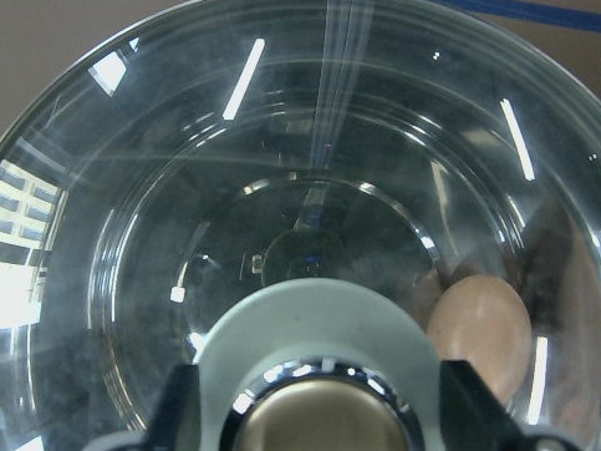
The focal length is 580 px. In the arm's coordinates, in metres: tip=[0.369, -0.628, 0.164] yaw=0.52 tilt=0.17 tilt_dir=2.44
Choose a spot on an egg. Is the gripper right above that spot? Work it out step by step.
Egg: at (479, 323)
Going straight down, the gripper lands at: (317, 389)
Error right in the picture ≈ 0.070 m
Error up in the picture ≈ 0.001 m
Picture right, in the arm's axes = (cos(yaw), sin(yaw)) = (cos(0.52), sin(0.52)) = (0.868, 0.497)
Picture up, in the arm's axes = (-sin(yaw), cos(yaw)) = (-0.497, 0.868)
Move = error right × picture right + error up × picture up = 0.070 × (0.868, 0.497) + 0.001 × (-0.497, 0.868) = (0.060, 0.036) m
Goal = tip + move = (0.369, -0.628) + (0.060, 0.036) = (0.429, -0.592) m
Length of the move = √(0.060² + 0.036²) = 0.070 m
Lined up (within 0.02 m)? 0.070 ≥ 0.02, so no
